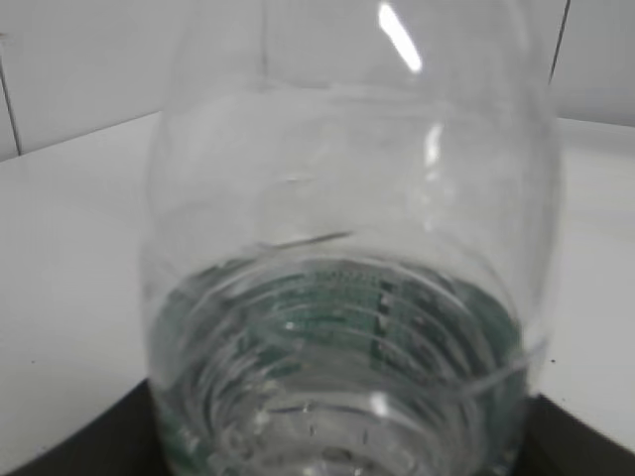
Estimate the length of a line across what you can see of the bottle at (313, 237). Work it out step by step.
True span ≈ 26.0 cm
Opposite edges: (149, 237), (555, 237)
Span in the image = 555 − 149 = 406 px
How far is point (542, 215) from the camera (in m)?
0.36
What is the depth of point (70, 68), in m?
0.44
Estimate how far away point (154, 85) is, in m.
0.54
